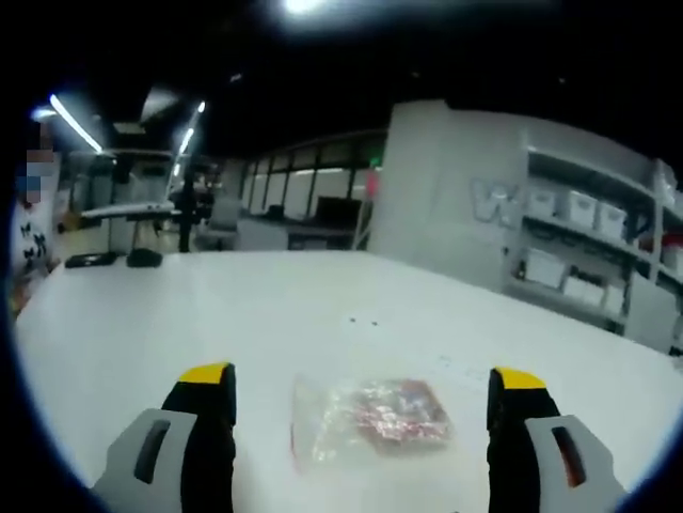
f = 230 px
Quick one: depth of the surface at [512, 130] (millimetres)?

Around 2264 millimetres.

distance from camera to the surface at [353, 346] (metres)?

Roughly 0.27 metres.

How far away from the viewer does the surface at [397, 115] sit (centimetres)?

It's about 339 centimetres away.

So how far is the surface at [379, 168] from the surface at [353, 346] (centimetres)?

Best guess: 391 centimetres.

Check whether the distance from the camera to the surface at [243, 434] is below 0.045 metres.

No

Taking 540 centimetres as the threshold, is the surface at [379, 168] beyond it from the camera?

No

